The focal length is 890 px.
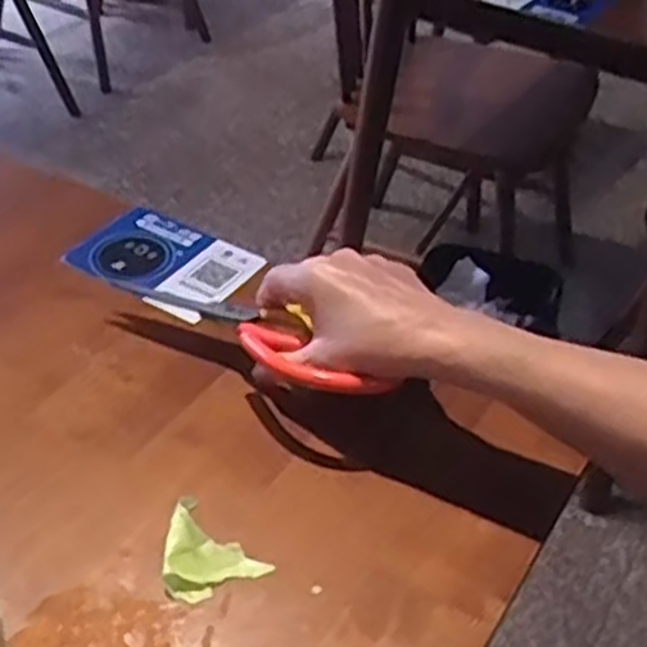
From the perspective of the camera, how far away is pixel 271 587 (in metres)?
0.446

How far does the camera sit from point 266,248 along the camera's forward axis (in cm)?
202.7

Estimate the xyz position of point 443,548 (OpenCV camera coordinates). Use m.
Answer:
(0.063, 0.119, 0.467)

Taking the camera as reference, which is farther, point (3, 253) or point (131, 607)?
point (3, 253)

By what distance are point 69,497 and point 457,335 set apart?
23.0 cm

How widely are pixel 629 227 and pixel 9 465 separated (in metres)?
2.302

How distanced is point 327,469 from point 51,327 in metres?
0.220

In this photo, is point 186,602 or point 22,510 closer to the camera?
point 186,602

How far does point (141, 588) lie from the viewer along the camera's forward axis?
1.438 ft

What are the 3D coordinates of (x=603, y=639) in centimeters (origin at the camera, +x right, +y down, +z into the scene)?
(40.3, 45.7, 127.9)

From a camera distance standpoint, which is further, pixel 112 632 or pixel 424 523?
pixel 424 523

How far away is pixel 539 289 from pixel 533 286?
0.044 ft

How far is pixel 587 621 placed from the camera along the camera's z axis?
1289 mm

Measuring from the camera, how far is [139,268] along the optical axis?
0.643 metres

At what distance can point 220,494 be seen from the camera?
0.485 metres

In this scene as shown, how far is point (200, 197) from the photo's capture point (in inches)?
85.87

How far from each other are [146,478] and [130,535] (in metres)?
0.041

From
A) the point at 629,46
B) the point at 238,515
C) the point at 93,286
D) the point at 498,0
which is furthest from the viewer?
the point at 498,0

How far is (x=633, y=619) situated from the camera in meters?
1.282

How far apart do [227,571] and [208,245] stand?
0.964 feet

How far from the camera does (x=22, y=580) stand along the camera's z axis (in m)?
0.442

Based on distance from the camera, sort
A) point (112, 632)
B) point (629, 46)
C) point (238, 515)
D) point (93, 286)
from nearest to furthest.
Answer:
point (112, 632), point (238, 515), point (93, 286), point (629, 46)

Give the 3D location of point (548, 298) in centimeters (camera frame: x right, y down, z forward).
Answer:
(39.1, -4.1, 158.9)
